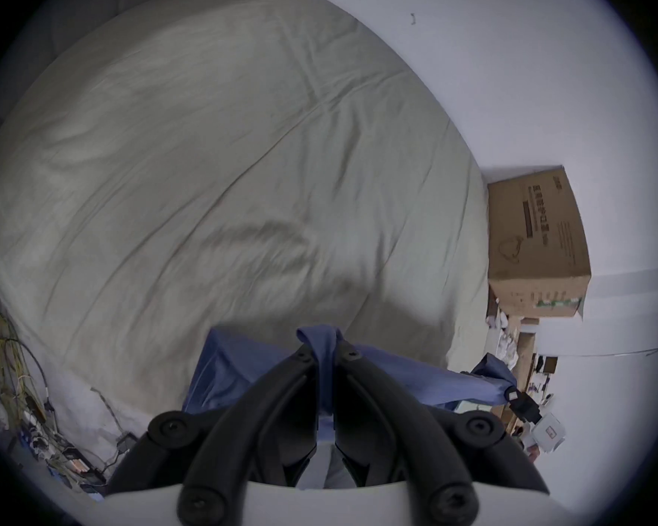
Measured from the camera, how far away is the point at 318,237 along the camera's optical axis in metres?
0.290

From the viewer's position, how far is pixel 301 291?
0.273 meters

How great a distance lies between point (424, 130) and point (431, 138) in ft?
0.115

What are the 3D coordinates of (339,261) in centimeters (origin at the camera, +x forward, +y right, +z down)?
(30.8, 1.5, -0.2)

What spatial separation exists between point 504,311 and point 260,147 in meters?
1.360

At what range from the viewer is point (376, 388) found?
2.59 inches

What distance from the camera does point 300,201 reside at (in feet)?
0.909

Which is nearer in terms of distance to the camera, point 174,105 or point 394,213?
point 174,105

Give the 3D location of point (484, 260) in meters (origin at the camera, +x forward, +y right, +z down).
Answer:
(0.731, 0.644, -0.005)

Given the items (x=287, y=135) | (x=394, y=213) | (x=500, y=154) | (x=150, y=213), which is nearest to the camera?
(x=150, y=213)

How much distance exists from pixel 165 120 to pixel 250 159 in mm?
134

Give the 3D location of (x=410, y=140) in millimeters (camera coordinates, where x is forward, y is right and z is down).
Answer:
(452, 207, -307)

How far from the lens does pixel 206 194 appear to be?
0.210 metres

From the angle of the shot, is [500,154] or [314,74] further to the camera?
[500,154]

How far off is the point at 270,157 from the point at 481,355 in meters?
1.045

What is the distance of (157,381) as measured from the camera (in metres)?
0.163

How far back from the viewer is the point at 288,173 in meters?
0.268

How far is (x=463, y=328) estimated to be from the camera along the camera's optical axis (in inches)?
22.85

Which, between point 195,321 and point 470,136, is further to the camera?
point 470,136

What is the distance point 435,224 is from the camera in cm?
47.8

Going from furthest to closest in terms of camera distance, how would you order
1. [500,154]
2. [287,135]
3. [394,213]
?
[500,154] → [394,213] → [287,135]

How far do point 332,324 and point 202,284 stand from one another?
0.592 ft

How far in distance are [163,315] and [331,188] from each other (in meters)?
0.279
